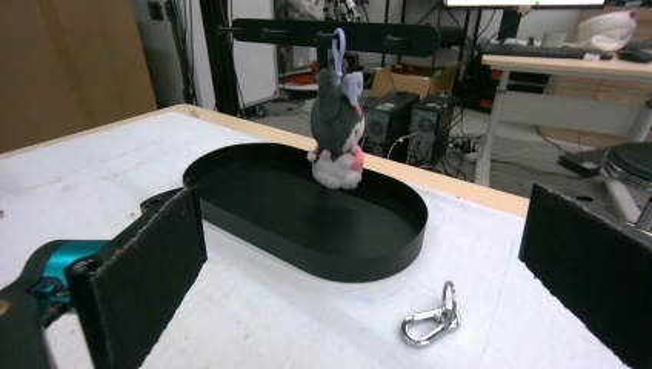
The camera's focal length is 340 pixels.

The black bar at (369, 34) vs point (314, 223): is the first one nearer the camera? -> Yes.
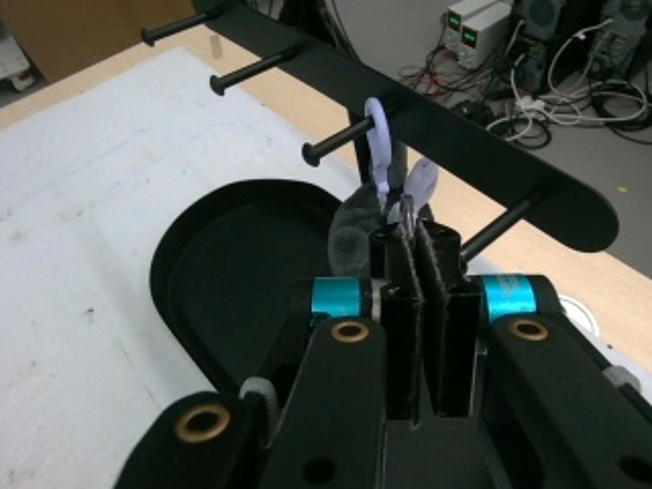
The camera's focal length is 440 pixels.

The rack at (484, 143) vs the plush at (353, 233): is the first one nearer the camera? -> Yes.
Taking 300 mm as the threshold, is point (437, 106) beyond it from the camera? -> No.
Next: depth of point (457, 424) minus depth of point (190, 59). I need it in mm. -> -301
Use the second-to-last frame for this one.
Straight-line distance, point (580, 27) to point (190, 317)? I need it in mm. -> 1893
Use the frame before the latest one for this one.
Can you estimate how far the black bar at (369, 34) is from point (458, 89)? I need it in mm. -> 2961
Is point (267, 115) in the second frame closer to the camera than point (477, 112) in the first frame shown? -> Yes.
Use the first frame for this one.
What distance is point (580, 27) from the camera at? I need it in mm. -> 1460
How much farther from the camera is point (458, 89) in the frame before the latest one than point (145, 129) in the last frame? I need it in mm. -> 2445
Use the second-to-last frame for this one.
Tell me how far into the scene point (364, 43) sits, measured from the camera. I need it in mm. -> 304
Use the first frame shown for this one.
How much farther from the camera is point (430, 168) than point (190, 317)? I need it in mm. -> 1599
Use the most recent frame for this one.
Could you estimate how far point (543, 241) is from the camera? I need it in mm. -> 364
